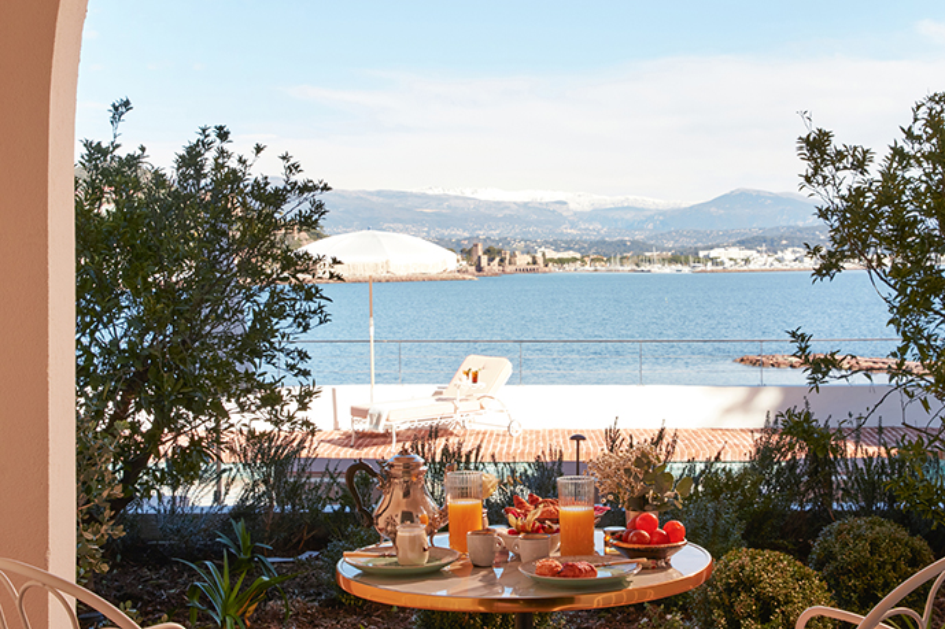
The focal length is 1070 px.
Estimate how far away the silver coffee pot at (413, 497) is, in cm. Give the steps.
Opposite edges: (393, 457), (393, 540)
True span ≈ 17.4 cm
Span in pixels = 540 - 457 = 83 px
Depth = focal length * true span / span in pixels = 1070 * 17.4 / 83 = 224.3 cm
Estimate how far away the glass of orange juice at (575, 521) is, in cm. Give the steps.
Opposite edges: (575, 475), (578, 557)
True span ≈ 16.4 cm
Span in pixels = sqrt((578 - 575)^2 + (557 - 475)^2) = 82 px
Depth = focal length * true span / span in pixels = 1070 * 16.4 / 82 = 214.0 cm
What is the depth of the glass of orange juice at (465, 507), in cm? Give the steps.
Opposite edges: (462, 471), (464, 553)
True span ≈ 17.3 cm
Span in pixels = sqrt((464 - 462)^2 + (553 - 471)^2) = 82 px
Depth = focal length * true span / span in pixels = 1070 * 17.3 / 82 = 225.7 cm
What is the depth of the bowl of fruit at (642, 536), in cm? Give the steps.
Opposite edges: (612, 535), (684, 543)
True span ≈ 14.5 cm
Span in pixels = sqrt((684 - 612)^2 + (543 - 535)^2) = 72 px
Depth = focal length * true span / span in pixels = 1070 * 14.5 / 72 = 215.5 cm
